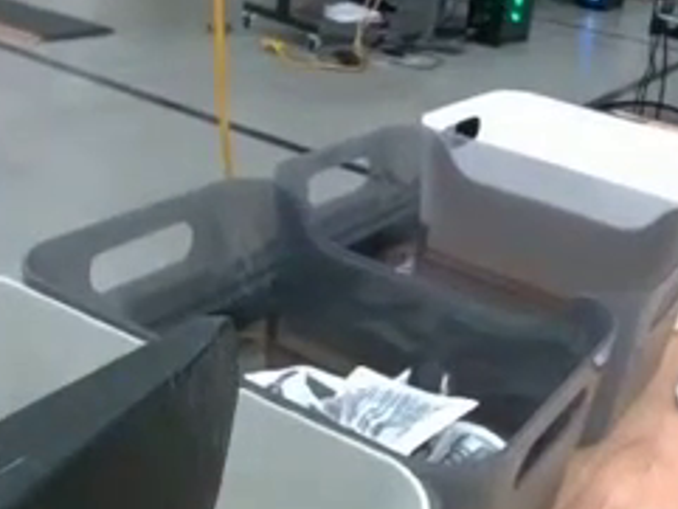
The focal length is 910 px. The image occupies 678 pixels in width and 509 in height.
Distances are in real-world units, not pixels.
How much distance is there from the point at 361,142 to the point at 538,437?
25.8 cm

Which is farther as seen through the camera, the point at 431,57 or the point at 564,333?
the point at 431,57

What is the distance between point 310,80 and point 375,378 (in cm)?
323.4

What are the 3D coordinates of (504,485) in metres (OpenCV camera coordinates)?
(0.050, 0.068, 0.270)

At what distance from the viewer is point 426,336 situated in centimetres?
39.2

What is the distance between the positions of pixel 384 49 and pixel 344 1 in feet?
1.254

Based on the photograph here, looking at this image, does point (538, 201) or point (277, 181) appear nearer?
point (277, 181)

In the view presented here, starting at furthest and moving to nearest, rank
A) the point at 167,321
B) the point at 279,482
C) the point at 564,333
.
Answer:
the point at 167,321, the point at 564,333, the point at 279,482

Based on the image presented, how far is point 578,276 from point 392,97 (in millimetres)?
2969

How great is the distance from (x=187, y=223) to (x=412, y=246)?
0.189 meters

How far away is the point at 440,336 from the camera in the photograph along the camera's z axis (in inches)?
15.29

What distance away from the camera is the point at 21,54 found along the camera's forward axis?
136.40 inches

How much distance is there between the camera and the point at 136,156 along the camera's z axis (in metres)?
2.648

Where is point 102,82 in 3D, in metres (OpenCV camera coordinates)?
(-0.804, -0.600, 3.254)

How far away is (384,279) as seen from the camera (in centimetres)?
39.8

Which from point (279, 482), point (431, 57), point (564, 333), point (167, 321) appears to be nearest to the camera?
point (279, 482)

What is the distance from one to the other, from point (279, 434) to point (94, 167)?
2.398 meters

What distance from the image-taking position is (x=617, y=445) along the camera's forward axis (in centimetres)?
39.6

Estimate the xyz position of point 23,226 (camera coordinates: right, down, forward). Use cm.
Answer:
(-71.0, -7.0, 220.0)

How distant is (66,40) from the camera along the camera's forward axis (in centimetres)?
366.0

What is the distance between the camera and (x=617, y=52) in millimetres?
4506

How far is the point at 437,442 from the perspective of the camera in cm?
33.2
